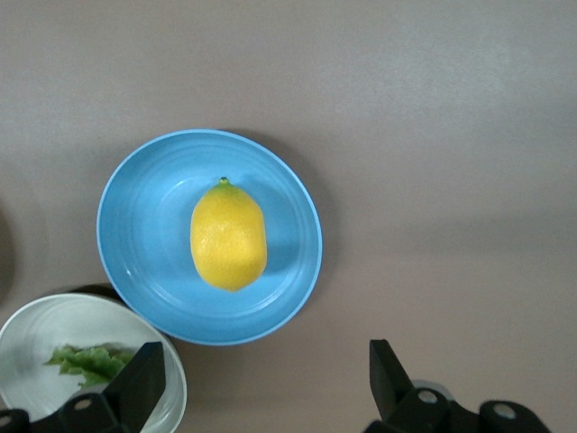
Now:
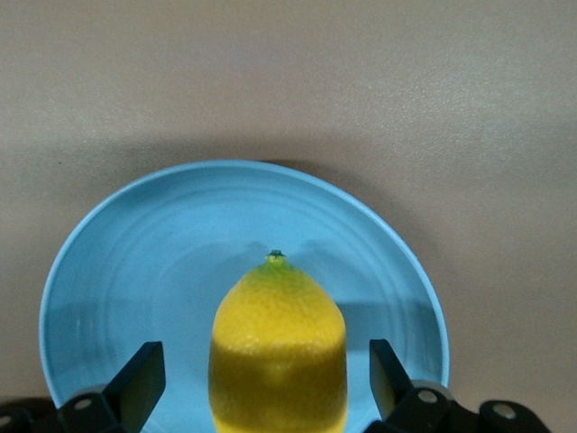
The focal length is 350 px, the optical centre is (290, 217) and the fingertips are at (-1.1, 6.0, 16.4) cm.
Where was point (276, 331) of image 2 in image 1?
[221, 211]
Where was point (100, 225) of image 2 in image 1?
[126, 171]
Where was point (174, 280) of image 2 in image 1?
[171, 202]
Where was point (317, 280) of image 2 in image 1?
[247, 192]
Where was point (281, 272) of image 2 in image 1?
[225, 187]
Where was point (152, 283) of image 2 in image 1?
[158, 205]
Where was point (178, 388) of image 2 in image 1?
[180, 274]
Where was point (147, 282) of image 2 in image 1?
[155, 204]
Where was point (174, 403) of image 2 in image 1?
[178, 282]
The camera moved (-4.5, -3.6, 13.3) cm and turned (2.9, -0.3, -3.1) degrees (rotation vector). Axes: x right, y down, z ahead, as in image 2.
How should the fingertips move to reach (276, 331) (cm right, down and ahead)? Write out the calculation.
Match in image 1: (221, 211)
Lens distortion: small
Without the rotation = (221, 211) rotated by (-2.9, 0.3, 3.1) degrees = (223, 225)
Disparity in y = 225 − 331 = -106 px
Pixels from centre = 225 − 217 = 8 px
Depth = (focal length × move down − pixels from centre × move ahead) / disparity = (350 × (-3.6) − 8 × 13.3) / (-106) = (-1260 − 106.4) / (-106) = -1366.4 / (-106) = 12.9 cm
Right of the camera = (x − centre x) × depth / focal length = (276 − 290) × 12.9 / 350 = -0.5 cm
Down from the camera = (y − centre y) × depth / focal length = (331 − 217) × 12.9 / 350 = 4.2 cm
From the fingertips = (right, down, depth) − fingertips = (-0.5, 4.2, 12.9) − (-1.1, 6.0, 16.4) = (0.6, -1.8, -3.5) cm
Between the fingers? no
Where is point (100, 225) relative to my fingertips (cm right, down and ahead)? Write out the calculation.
Match in image 1: (126, 171)
Lens distortion: small
Without the rotation = (126, 171) rotated by (-2.9, 0.3, 3.1) degrees = (131, 180)
Disparity in y = 180 − 225 = -45 px
Pixels from centre = 180 − 217 = -37 px
Depth = (focal length × move down − pixels from centre × move ahead) / disparity = (350 × (-3.6) − (-37) × 13.3) / (-45) = (-1260 − (-492.1)) / (-45) = -767.9 / (-45) = 17.1 cm
Right of the camera = (x − centre x) × depth / focal length = (100 − 290) × 17.1 / 350 = -9.3 cm
Down from the camera = (y − centre y) × depth / focal length = (225 − 217) × 17.1 / 350 = 0.4 cm
From the fingertips = (right, down, depth) − fingertips = (-9.3, 0.4, 17.1) − (-1.1, 6.0, 16.4) = (-8.2, -5.6, 0.7) cm
Between the fingers? no
